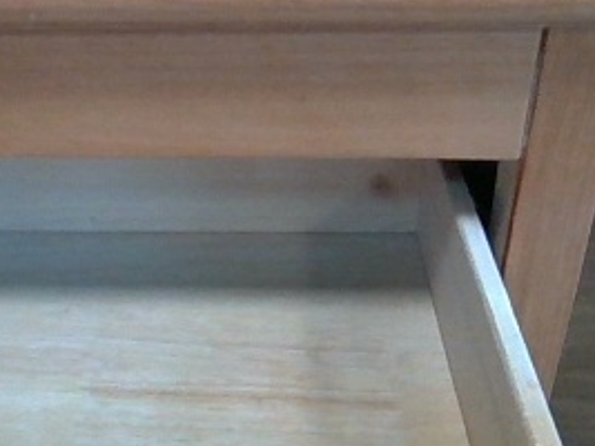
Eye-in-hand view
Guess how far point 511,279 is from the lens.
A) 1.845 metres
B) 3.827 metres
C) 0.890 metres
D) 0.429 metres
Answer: D
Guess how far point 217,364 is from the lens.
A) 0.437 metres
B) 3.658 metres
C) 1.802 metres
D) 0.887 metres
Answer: A
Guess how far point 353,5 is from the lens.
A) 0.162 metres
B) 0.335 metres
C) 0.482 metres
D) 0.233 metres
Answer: B
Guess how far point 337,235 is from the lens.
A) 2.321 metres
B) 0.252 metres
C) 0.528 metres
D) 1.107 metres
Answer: C
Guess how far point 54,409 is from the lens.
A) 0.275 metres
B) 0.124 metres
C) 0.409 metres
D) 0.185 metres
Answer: C
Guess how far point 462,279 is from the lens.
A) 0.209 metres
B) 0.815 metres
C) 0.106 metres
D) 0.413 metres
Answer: D
